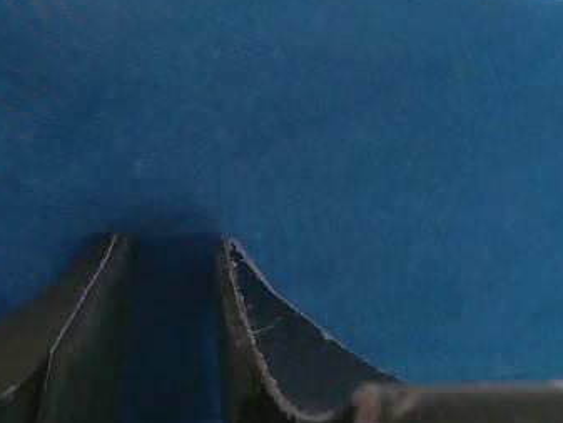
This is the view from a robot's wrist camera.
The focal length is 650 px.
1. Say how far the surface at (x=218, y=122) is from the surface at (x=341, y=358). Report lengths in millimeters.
76
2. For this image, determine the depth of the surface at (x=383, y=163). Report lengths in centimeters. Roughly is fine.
16
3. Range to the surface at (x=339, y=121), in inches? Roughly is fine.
6
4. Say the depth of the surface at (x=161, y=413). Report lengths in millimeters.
161
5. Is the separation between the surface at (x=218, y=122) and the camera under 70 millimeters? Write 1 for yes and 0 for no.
0
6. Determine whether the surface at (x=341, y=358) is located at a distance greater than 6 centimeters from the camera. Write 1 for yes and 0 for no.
1
